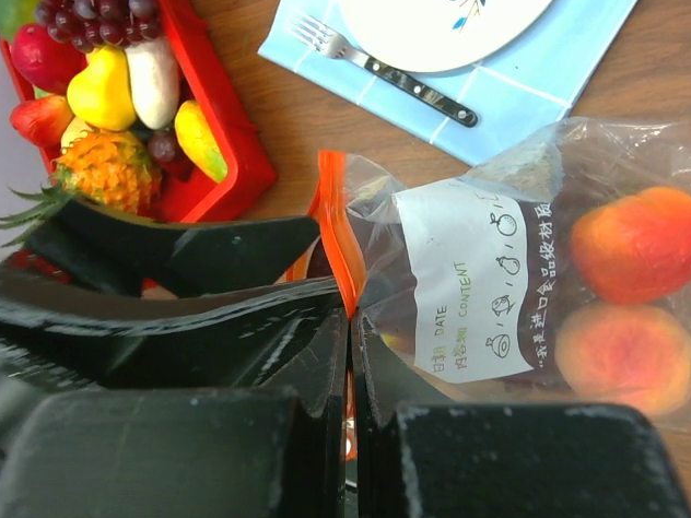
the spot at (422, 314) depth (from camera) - 16.3 cm
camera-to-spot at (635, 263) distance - 23.0 cm
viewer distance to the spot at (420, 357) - 16.3 cm
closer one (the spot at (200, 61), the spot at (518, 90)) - the spot at (518, 90)
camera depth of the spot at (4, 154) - 62.1 cm
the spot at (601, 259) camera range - 23.7 cm
